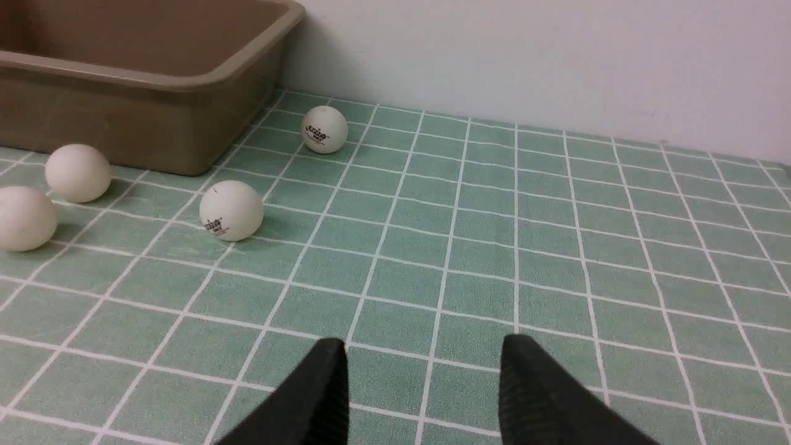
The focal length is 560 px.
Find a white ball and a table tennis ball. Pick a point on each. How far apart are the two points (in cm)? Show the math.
White ball: pixel (78, 173), depth ≈ 37.6 cm
Table tennis ball: pixel (232, 206), depth ≈ 35.6 cm
Offset in the image plane ≈ 11.0 cm
Depth offset = 37.6 - 35.6 = 2.0 cm
Total distance = √(offset in the image plane² + depth offset²) = √(11.0² + 2.0²) = 11.2 cm
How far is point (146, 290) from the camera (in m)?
0.334
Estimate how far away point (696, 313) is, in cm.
36.7
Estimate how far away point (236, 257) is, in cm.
36.6
